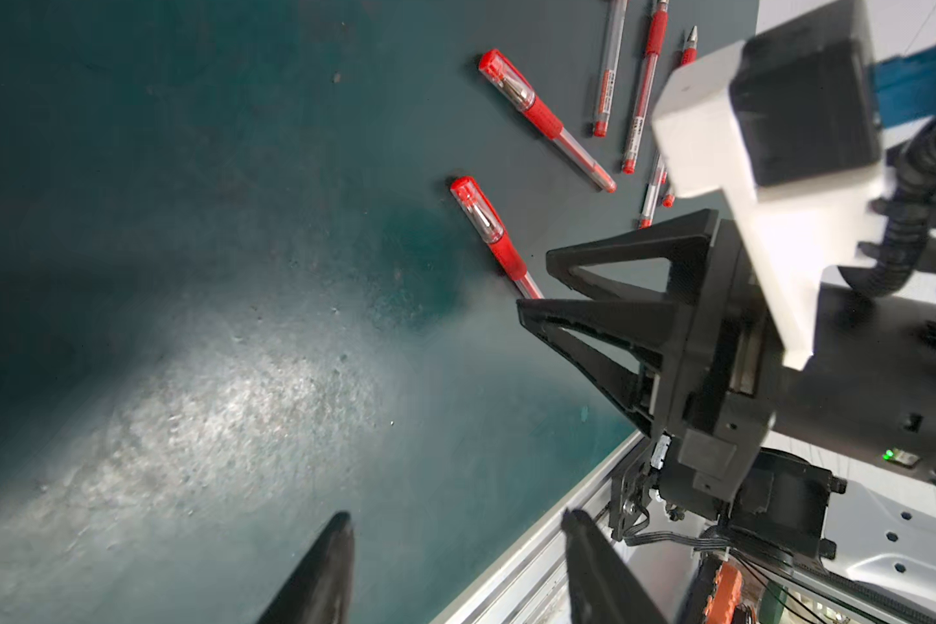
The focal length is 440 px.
The pen near column 497, row 68, relative to the gripper: left side or right side?
Pretty sure it's right.
How much do I need to move up or down, in my own frame, to center the gripper on the pen near column 497, row 68?
Nudge it 84 mm up.
How far is the pen near column 497, row 68 beyond where the jaws currently end, along the gripper axis?
Roughly 157 mm.
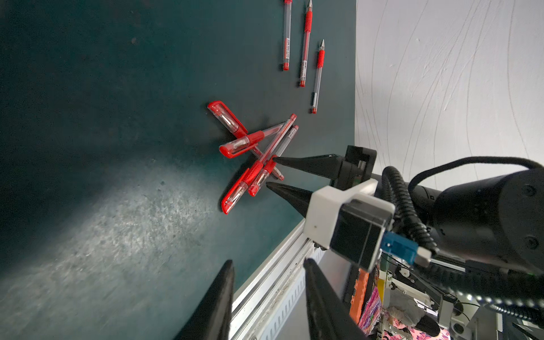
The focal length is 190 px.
The pen near column 322, row 47, relative to the gripper: left side or right side?
Pretty sure it's right.
How much do I need to move up or down, in my own frame, to center the gripper on the pen near column 322, row 47?
Nudge it 110 mm up.
How far is the pen near column 322, row 47 beyond where the jaws currently end, along the gripper axis?
Roughly 356 mm.
